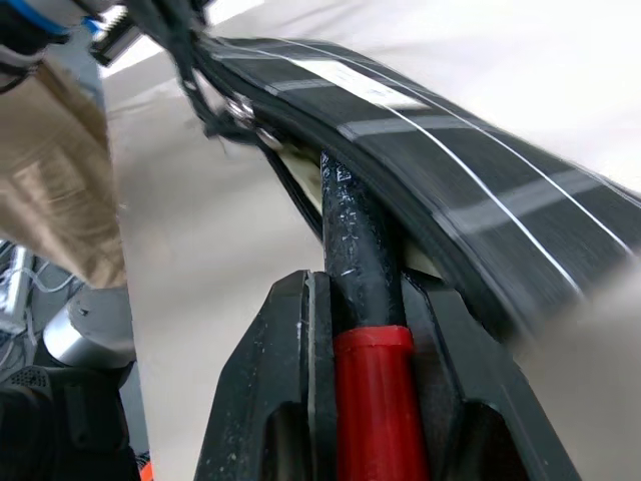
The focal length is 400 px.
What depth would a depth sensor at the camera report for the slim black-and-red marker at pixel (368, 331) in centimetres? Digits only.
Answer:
7.4
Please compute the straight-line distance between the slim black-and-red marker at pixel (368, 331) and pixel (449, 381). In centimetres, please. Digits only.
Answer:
1.8
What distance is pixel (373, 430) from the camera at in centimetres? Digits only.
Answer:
6.5
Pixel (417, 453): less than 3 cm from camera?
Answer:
no
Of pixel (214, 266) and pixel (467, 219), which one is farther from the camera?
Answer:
pixel (214, 266)
